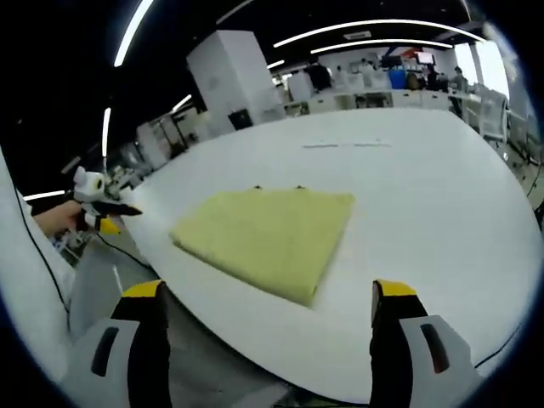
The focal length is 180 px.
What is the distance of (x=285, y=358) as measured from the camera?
0.450ft

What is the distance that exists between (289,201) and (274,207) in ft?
0.110

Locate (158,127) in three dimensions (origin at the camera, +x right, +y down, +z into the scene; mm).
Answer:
(-4255, -2961, 5549)

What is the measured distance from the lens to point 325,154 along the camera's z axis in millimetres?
499

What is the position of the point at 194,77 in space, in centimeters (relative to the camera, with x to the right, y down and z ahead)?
(-151.7, -257.5, 276.0)

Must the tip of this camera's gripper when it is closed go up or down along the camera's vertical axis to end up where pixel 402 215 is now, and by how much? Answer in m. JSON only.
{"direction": "up", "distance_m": 0.039}

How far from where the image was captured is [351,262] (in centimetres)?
20.8

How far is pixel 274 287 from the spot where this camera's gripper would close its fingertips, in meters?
0.104

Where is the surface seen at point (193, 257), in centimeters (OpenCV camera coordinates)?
(-15.1, 10.4, 32.7)

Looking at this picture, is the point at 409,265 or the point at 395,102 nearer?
the point at 409,265

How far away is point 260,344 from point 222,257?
168mm

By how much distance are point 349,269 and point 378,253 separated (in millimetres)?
45

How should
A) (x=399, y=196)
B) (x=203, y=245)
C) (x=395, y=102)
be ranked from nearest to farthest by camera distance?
(x=399, y=196), (x=203, y=245), (x=395, y=102)

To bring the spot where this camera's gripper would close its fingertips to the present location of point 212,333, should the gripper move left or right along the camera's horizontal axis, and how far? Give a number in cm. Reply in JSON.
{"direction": "left", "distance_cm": 8.9}

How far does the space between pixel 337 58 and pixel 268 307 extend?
341.02 inches

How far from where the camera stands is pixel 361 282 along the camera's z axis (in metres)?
0.180

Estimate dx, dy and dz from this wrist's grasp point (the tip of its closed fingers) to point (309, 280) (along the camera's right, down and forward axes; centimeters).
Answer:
(3.9, 3.9, 7.9)

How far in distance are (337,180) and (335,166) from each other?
0.071m

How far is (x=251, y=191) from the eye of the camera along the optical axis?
455 millimetres

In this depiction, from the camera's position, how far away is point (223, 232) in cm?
35.4

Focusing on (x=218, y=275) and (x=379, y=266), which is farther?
(x=218, y=275)

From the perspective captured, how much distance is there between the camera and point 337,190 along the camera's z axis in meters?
0.341

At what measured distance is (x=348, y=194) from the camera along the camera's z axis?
1.027 feet

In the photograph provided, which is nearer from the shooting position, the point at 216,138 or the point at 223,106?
the point at 216,138

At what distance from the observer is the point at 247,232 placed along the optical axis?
1.084 ft

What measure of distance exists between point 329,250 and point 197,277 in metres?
0.220

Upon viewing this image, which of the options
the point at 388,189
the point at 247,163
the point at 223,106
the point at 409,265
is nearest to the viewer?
the point at 409,265
